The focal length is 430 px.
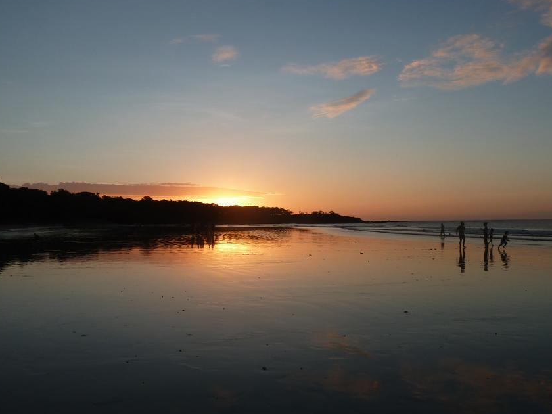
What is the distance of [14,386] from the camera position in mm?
7248

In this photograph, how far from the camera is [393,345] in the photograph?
9728mm

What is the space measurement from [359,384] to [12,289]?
1486 centimetres

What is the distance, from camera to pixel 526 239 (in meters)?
54.3

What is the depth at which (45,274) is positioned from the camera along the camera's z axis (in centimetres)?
2059

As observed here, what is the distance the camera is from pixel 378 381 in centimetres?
767

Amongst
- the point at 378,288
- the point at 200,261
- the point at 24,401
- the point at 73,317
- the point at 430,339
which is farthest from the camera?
the point at 200,261

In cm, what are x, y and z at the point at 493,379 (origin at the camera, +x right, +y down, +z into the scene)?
(393, 314, 783)

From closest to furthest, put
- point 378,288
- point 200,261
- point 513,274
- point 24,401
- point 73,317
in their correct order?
point 24,401 → point 73,317 → point 378,288 → point 513,274 → point 200,261

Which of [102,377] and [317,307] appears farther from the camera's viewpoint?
[317,307]

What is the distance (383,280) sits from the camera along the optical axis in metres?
19.2

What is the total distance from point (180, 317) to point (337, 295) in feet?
20.0

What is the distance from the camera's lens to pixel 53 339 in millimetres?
10110

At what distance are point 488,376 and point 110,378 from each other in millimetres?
6945

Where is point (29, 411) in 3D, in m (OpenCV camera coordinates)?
(-3.73, 3.11, 6.37)

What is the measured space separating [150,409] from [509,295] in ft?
46.1

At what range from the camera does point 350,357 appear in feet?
29.1

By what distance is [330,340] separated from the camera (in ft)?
33.3

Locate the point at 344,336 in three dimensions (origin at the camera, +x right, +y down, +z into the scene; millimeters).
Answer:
(1651, 3170, 10435)

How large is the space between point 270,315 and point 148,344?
3.94 metres

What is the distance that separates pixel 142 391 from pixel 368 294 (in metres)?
10.4

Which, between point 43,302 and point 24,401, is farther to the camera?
point 43,302

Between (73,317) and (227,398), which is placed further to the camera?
(73,317)
